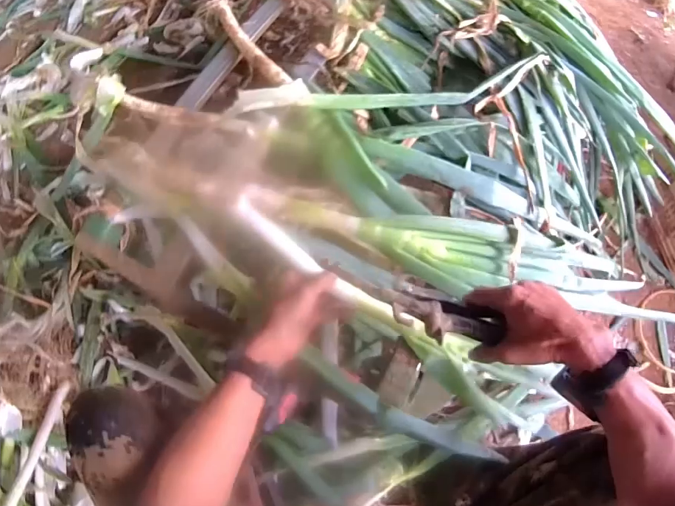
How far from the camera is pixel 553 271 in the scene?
23.76 inches

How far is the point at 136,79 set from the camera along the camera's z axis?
3.533ft

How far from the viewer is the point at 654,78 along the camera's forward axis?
1122 mm

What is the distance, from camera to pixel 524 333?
1.364 feet

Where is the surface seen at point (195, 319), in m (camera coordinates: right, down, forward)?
(-0.202, 0.097, 0.622)

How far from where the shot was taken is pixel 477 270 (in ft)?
1.912

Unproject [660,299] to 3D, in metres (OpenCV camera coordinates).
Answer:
(0.788, 0.129, 0.897)

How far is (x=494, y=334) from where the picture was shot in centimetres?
43.8

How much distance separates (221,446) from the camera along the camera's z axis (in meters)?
0.398

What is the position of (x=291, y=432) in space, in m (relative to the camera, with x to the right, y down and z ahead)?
(-0.086, 0.345, 0.816)

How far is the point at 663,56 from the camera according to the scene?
3.907 feet

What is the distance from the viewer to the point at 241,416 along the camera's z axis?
0.426m
